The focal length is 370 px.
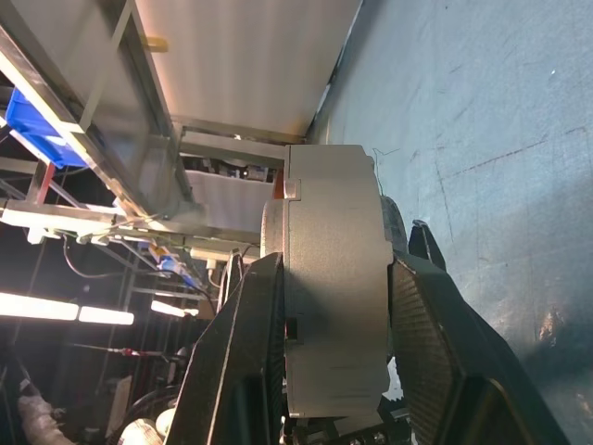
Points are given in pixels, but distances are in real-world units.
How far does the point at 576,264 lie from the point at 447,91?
169 mm

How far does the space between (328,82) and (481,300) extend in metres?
0.749

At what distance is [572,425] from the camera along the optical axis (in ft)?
0.453

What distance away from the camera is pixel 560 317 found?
0.492 feet

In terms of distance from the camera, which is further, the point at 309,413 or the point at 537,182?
the point at 537,182

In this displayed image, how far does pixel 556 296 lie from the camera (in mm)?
153

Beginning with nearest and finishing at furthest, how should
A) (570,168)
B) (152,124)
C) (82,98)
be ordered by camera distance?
1. (570,168)
2. (82,98)
3. (152,124)

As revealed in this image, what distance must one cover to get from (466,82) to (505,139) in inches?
2.67

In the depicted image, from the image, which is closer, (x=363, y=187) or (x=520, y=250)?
(x=363, y=187)

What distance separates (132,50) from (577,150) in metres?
0.721

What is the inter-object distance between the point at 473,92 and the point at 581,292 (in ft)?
0.482

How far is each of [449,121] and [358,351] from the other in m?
0.223

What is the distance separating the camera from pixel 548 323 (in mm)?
155

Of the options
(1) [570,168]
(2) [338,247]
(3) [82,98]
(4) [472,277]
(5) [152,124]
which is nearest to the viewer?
(2) [338,247]

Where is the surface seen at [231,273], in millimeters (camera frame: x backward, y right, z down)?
(-112, -19, 16)

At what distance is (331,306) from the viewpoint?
0.088 m

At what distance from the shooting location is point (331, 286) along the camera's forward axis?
8.8cm

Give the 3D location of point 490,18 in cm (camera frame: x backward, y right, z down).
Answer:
(-22.8, 12.6, -13.0)

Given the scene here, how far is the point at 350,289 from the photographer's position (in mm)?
88

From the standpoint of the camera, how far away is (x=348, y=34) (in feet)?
2.455

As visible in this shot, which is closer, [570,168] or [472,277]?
[570,168]

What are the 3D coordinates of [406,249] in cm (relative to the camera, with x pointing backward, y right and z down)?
(-9.9, 3.1, 0.7)

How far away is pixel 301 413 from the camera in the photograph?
10.0cm
